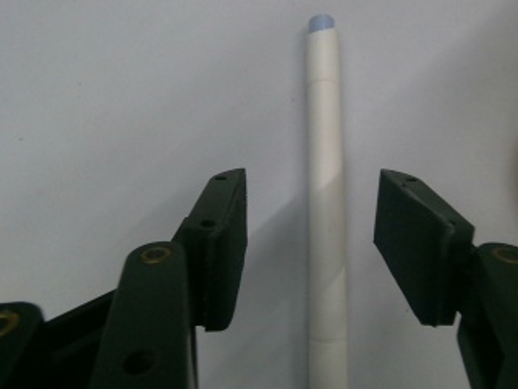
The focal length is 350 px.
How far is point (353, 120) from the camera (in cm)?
13.6
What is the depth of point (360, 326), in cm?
12.5
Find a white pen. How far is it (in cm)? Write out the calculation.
Position in the image: (326, 218)
Edge pixels: (310, 201), (346, 201)
Size in pixels = 346 − 310 = 36 px
Real size ≈ 1.3 cm
Distance from the camera = focal length × real size / size in pixels = 350 × 1.3 / 36 = 12.6 cm
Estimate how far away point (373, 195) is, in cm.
13.2
